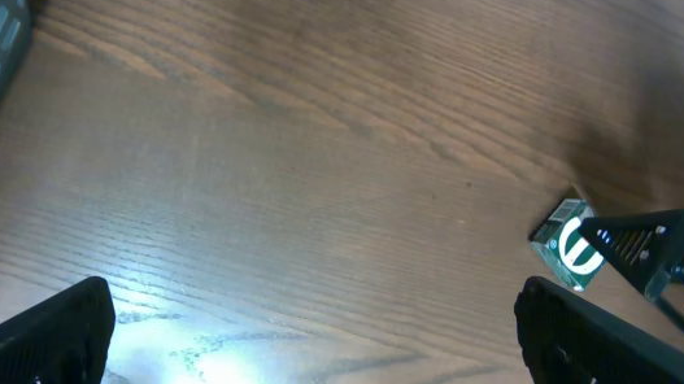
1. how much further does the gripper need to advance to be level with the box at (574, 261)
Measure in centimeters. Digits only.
23.4
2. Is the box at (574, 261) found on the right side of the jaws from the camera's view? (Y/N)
Y
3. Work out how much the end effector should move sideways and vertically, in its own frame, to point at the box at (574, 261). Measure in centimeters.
right 24.4 and down 18.9
